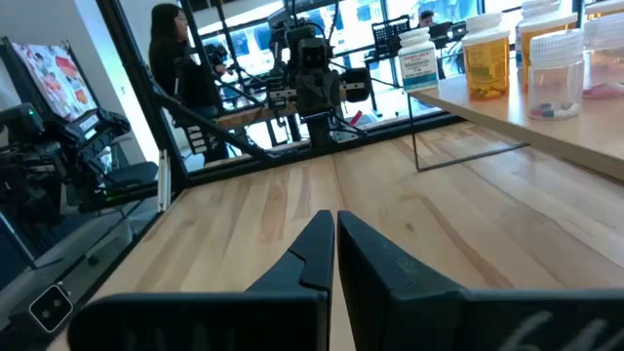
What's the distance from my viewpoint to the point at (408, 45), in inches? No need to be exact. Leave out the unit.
18
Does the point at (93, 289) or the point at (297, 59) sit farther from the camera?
point at (297, 59)
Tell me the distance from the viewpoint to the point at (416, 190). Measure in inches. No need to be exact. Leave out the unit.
19
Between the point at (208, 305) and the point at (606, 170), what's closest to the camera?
point at (208, 305)
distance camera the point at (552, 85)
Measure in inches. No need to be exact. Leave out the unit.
9
